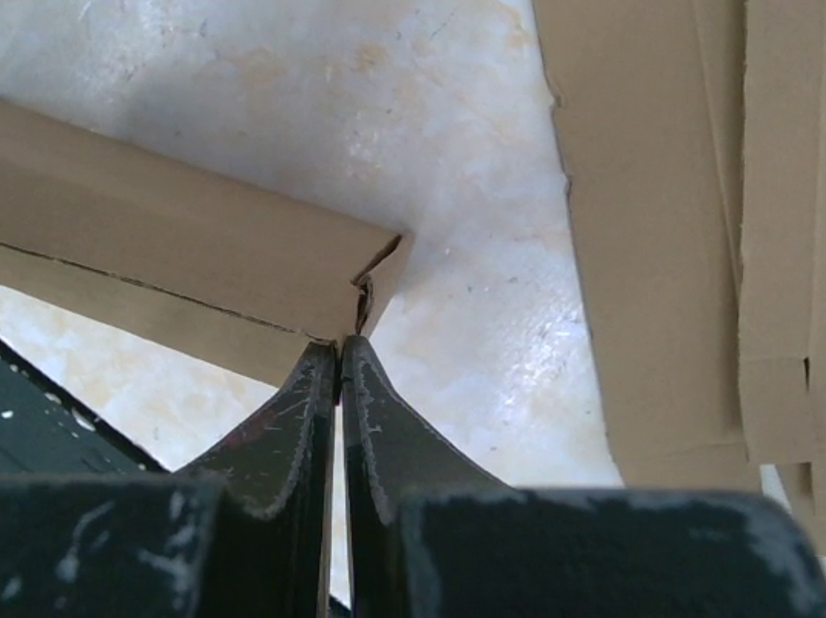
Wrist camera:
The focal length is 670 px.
**How should I move, left or right, to get my gripper in line with the plain brown cardboard box at x=224, y=269?
A. right
B. left**
B. left

